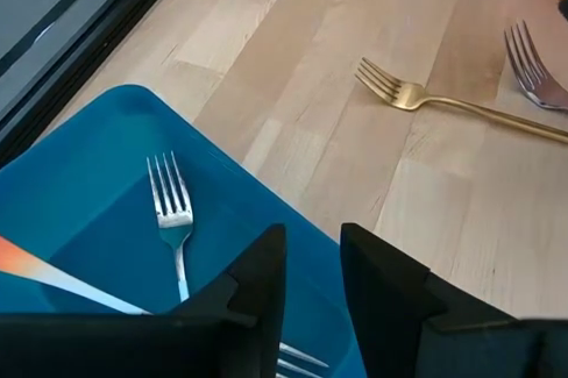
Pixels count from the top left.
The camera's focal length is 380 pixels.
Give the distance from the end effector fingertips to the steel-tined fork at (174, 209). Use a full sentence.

The gap between the jaw tips and the steel-tined fork at (174, 209) is about 14.3 cm.

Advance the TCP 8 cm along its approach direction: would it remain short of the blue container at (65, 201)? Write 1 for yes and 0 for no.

1

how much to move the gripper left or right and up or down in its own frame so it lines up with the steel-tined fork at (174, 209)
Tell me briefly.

The gripper should go 7.4 cm left and 4.5 cm down.

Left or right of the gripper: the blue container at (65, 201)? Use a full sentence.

With respect to the fingers, the blue container at (65, 201) is located on the left.

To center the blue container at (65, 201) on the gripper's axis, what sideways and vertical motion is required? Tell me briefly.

You'd move 13.3 cm left and 3.4 cm down.

